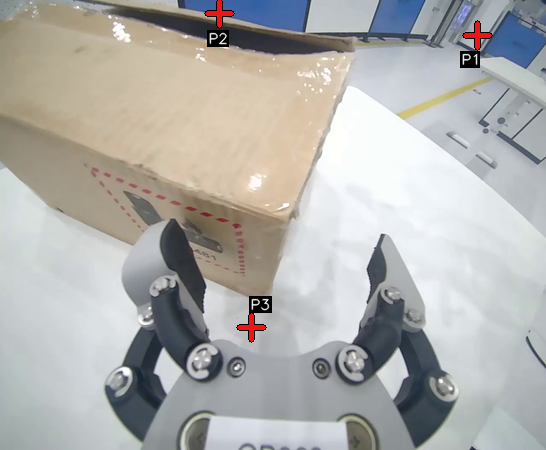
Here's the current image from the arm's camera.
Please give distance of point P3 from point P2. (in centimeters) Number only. 262
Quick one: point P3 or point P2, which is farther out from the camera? point P2
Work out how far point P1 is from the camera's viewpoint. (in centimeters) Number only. 350
